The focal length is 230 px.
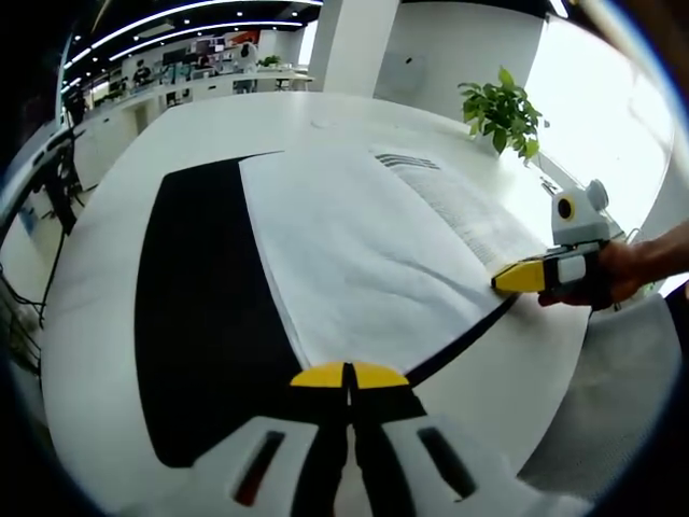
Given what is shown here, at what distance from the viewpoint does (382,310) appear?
0.489 feet

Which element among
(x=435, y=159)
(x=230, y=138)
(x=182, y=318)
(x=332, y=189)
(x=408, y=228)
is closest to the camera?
(x=182, y=318)

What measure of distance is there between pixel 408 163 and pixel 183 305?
33.9 centimetres

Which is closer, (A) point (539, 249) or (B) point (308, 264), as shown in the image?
(B) point (308, 264)

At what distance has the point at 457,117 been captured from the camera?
83.33 inches

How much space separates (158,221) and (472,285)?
0.302m

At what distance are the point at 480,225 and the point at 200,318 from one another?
298mm

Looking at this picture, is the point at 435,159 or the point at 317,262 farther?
the point at 435,159

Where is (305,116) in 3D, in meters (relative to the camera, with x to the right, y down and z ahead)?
(-0.099, -0.334, 0.452)

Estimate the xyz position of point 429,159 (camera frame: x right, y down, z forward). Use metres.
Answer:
(0.149, -0.181, 0.367)

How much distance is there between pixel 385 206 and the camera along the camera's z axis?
9.04 inches

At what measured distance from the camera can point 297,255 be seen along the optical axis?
16.9 centimetres

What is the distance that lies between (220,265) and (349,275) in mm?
98

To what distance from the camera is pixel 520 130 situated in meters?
0.515

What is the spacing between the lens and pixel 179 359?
0.100 metres

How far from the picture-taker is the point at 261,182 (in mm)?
228

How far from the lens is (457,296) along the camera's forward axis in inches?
6.52

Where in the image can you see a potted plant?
(501, 107)
